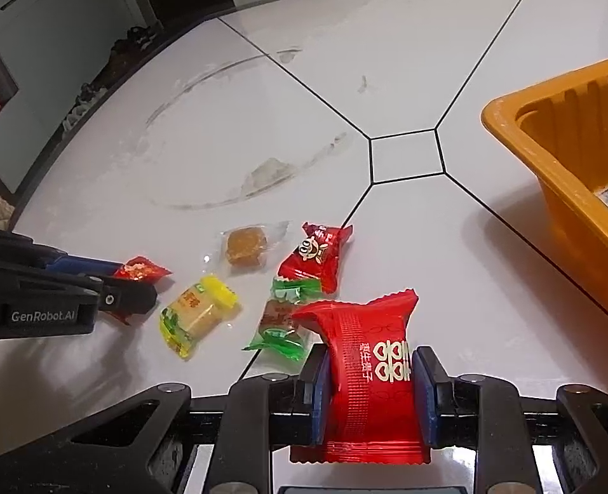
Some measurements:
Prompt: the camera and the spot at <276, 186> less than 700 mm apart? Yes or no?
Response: yes

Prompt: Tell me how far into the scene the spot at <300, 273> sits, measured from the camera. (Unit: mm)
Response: 240 mm

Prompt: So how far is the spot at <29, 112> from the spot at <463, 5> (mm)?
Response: 2221 mm

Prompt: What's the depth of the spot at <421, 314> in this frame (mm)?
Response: 221 mm

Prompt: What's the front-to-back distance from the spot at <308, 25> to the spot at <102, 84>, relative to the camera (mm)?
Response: 1950 mm

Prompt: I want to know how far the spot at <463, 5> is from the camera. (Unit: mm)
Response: 422 mm

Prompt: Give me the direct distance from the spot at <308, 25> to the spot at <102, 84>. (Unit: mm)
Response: 2368 mm

